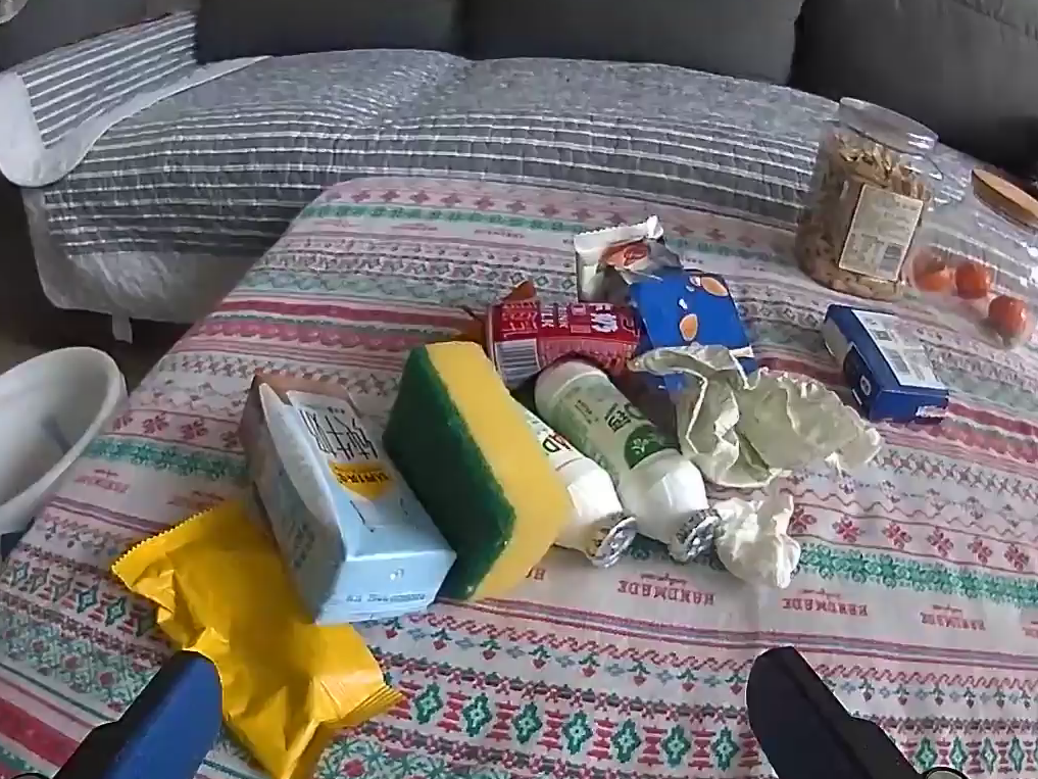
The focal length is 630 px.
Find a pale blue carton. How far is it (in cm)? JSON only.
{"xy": [342, 514], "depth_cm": 21.4}
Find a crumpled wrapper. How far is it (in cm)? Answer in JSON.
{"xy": [265, 656], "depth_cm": 21.1}
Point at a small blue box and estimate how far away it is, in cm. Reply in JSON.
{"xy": [883, 360], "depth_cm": 32.2}
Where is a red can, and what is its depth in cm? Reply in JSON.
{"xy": [561, 335], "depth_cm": 29.2}
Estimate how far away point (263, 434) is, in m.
0.249
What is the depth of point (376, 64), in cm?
79.8
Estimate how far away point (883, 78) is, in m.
0.720
